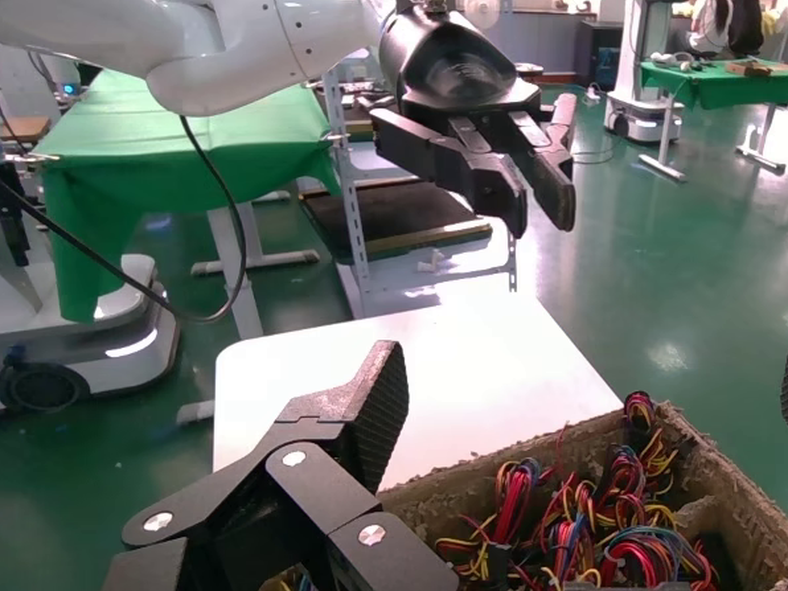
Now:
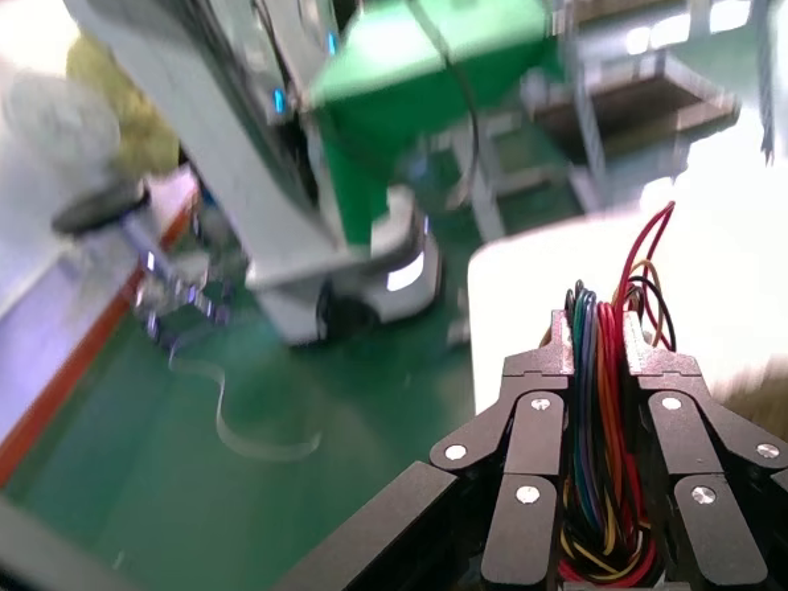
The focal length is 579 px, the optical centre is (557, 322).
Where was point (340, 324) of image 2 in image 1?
[28, 400]
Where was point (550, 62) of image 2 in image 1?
[322, 166]
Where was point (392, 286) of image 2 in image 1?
[110, 354]
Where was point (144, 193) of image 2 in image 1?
out of view
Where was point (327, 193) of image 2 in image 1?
[39, 251]
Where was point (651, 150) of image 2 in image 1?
[412, 252]
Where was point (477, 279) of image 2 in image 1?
[226, 370]
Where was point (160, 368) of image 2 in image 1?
out of view
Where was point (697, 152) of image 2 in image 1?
[453, 259]
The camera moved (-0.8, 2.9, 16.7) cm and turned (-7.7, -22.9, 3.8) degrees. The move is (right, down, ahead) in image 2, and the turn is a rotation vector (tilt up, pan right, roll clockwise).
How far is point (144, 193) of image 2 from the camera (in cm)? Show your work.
Same point in image 1: out of view, so can't triangulate
Estimated depth ≈ 210.3 cm
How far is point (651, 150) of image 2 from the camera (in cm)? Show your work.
Same point in image 1: (412, 252)
Lens distortion: small
Without the rotation = (412, 252) rotated by (7.7, 22.9, -3.8) degrees = (640, 175)
Disparity in y = 175 - 150 = 25 px
Pixels from centre = 175 - 322 = -147 px
Depth = (focal length * move down - pixels from centre * move ahead) / disparity = (579 * 2.9 - (-147) * 16.7) / 25 = (1679.1 - (-2454.9)) / 25 = 4134 / 25 = 165.4 cm
